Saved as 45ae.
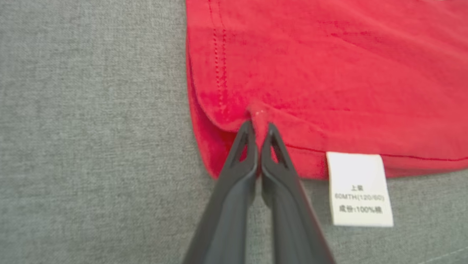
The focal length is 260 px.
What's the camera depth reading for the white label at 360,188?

4.5 inches

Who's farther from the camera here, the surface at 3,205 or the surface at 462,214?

the surface at 462,214

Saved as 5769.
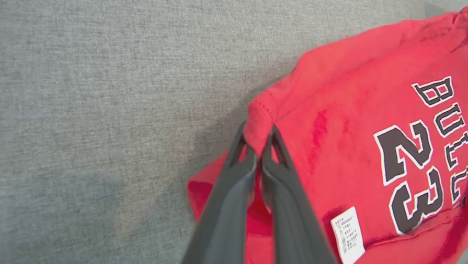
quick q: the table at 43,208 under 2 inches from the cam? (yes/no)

no

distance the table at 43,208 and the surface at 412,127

10.5 inches

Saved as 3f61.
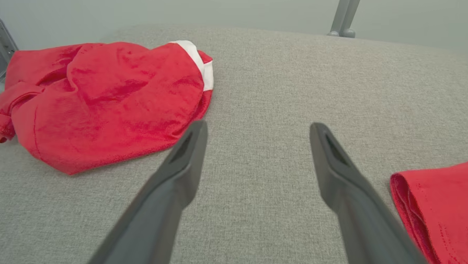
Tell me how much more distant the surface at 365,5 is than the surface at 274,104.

14.8 inches

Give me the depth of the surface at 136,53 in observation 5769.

5.3 inches

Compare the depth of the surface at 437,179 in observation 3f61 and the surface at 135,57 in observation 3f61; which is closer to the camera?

the surface at 437,179 in observation 3f61

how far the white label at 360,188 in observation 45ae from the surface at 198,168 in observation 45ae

2.9 inches

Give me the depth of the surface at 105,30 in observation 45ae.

4.9 inches

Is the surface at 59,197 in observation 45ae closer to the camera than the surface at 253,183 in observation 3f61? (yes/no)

yes

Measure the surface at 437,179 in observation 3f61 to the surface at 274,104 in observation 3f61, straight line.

6.9 inches

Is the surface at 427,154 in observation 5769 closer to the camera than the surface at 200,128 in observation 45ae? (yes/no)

no

